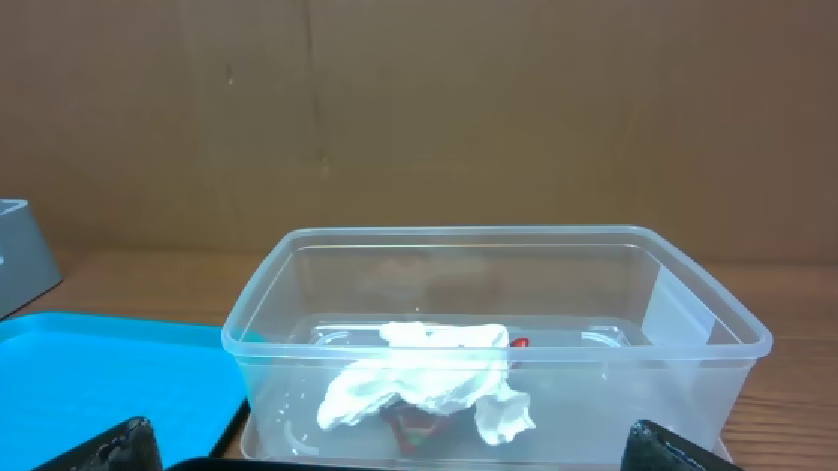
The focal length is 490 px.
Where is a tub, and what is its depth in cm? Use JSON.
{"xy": [496, 238], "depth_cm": 42.6}
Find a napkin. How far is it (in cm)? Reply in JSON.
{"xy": [428, 380], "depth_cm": 28.0}
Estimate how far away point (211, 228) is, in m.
0.67
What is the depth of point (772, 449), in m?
0.33
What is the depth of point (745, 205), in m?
0.56
